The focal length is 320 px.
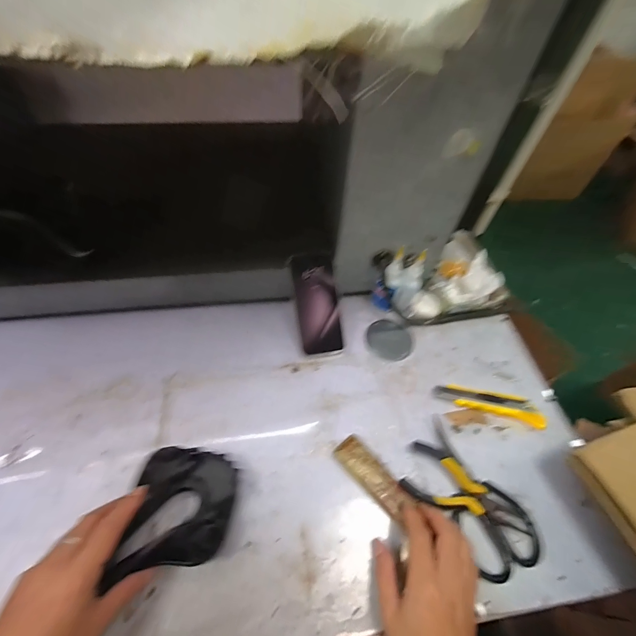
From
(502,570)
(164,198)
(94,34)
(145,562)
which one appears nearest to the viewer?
(94,34)

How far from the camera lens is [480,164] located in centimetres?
41.3

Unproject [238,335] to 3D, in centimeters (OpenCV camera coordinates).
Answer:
(-13.3, 3.0, 52.3)

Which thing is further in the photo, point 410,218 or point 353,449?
point 410,218

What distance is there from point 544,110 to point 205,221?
63.2 centimetres

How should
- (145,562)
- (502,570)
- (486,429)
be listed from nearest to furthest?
(145,562), (502,570), (486,429)

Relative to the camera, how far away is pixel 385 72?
0.307 metres

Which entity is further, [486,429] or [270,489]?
[486,429]

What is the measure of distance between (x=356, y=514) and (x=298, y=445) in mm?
112

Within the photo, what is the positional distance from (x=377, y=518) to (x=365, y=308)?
334 mm

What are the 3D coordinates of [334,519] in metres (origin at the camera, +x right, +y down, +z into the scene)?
(0.020, 0.250, 0.380)

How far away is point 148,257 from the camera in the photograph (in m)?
0.582

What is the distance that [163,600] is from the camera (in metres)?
0.325

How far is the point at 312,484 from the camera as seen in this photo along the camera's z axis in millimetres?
401

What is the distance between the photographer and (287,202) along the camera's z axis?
0.773 meters

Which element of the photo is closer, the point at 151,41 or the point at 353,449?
the point at 151,41

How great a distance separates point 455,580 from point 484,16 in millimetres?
510

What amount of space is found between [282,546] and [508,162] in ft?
2.286

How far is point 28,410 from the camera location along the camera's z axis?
1.464ft

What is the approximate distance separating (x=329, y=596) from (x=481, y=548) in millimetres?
192

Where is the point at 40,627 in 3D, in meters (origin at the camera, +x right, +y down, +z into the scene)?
(-0.224, 0.250, 0.241)

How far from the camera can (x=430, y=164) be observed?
410 mm

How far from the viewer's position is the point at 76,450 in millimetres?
415
